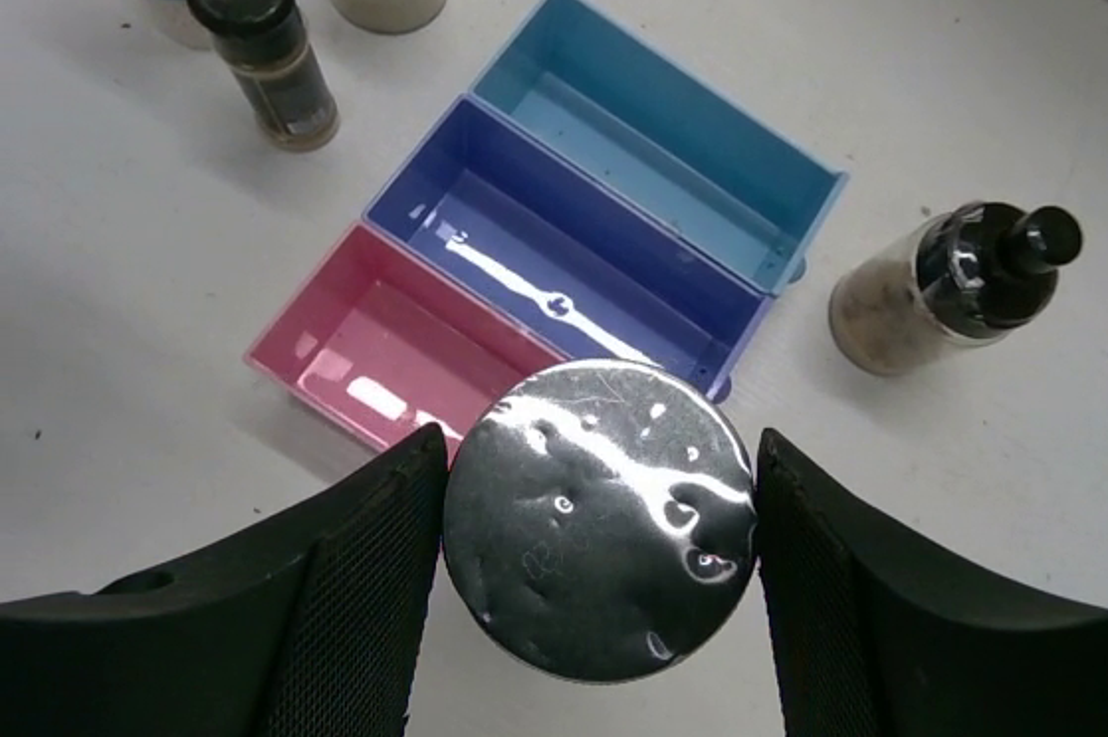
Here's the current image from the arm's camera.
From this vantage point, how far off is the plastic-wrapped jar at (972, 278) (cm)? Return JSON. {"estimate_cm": 32.6}
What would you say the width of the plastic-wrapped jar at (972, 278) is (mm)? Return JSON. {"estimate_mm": 61}
